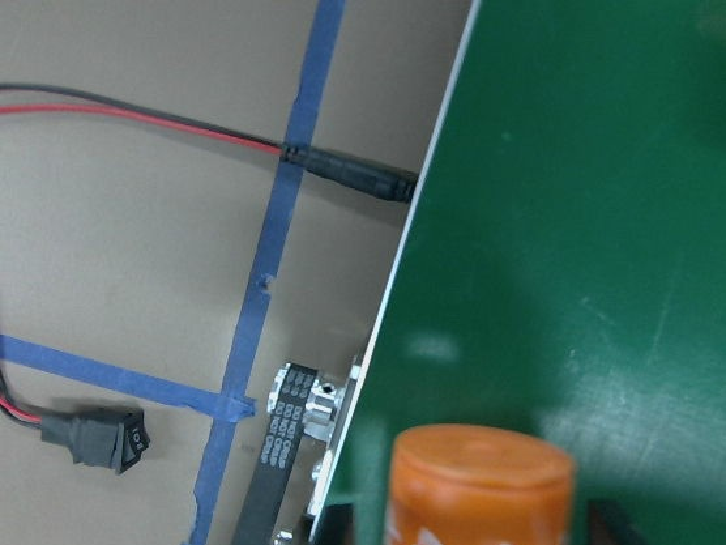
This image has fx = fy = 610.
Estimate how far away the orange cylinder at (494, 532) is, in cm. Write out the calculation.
True span ≈ 4.4 cm
Endpoints: (387, 522), (566, 539)
Span in pixels = √((566 - 387)² + (539 - 522)²) = 180 px
Depth = focal length × true span / span in pixels = 610 × 4.4 / 180 = 14.9 cm
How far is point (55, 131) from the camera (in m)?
0.230
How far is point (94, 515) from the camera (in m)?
0.254
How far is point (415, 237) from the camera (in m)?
0.167
